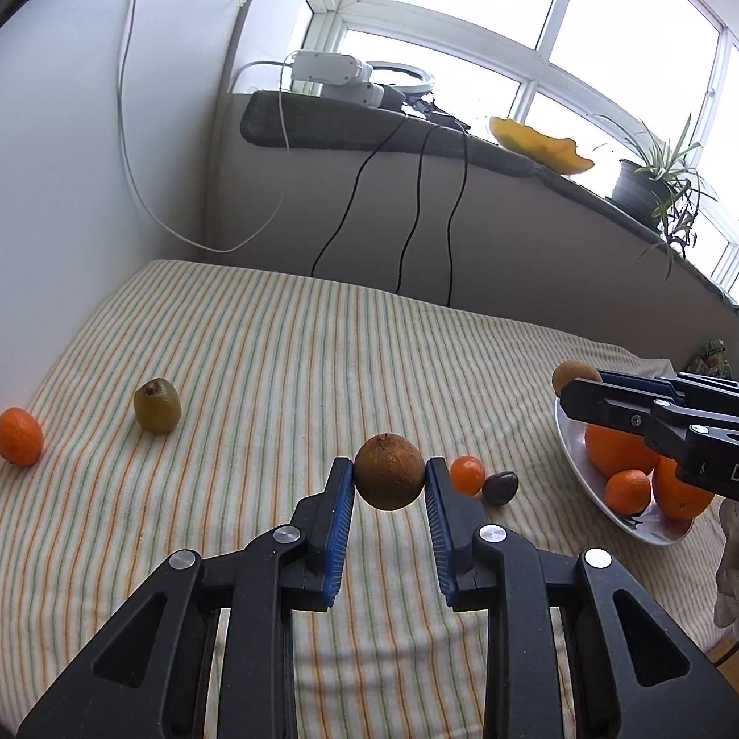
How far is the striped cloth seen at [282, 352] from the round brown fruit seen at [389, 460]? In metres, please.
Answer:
They're about 0.182 m apart.
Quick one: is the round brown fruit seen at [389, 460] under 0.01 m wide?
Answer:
no
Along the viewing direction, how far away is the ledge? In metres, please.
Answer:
About 0.400 m.
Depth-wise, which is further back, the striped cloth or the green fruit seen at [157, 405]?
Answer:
It's the striped cloth.
